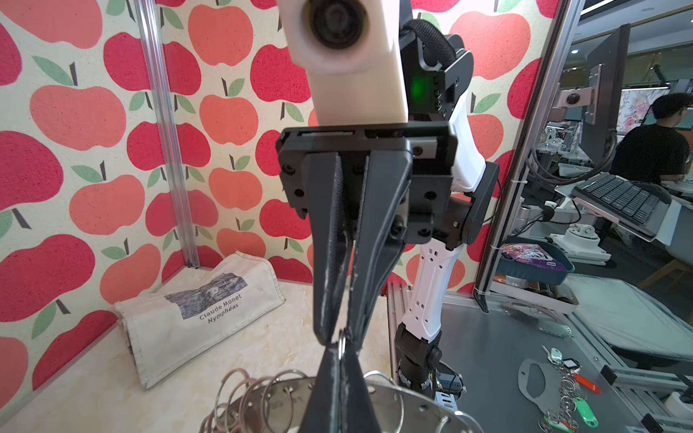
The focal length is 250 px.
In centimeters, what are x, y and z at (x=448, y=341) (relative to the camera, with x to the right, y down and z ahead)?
(27.0, 31.1, 68.1)

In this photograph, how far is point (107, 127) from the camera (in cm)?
60.3

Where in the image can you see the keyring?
(402, 418)

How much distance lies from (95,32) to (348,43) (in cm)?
82.4

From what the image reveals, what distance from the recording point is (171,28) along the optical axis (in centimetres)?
67.0

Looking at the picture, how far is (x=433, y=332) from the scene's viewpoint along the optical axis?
49.6cm

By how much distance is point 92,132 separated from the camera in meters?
0.574

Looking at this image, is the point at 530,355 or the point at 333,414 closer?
the point at 333,414

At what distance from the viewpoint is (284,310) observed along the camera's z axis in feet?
2.397

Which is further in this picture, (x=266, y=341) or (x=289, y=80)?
(x=289, y=80)

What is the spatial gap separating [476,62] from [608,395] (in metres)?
0.781

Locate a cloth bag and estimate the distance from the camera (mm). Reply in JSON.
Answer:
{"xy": [203, 310], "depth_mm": 607}

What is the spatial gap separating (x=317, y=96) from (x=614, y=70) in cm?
60.8

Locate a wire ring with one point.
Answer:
(341, 339)

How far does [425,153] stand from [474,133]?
65.2cm

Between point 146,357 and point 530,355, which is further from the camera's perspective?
point 530,355

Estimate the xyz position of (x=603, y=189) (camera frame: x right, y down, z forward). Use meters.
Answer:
(0.598, -0.059, 0.602)

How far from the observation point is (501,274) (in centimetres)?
86.2

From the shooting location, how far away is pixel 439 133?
134 millimetres

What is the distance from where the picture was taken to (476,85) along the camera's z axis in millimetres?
644
